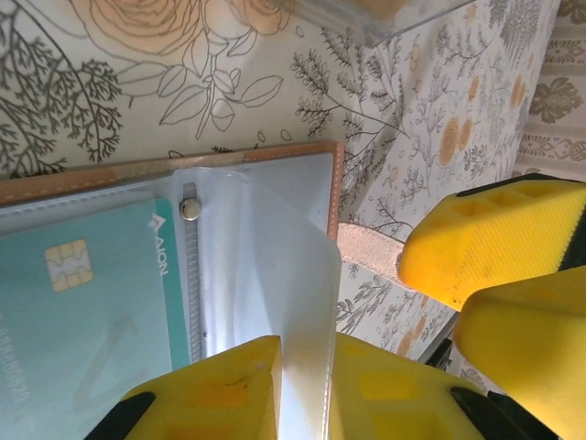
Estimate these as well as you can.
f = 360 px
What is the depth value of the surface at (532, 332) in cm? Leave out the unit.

7

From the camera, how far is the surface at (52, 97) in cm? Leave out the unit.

8

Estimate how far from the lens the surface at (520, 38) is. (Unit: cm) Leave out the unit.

38

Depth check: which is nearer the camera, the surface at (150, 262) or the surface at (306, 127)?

surface at (150, 262)

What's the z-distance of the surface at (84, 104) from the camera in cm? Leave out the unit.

8

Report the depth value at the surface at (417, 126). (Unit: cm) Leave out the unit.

23

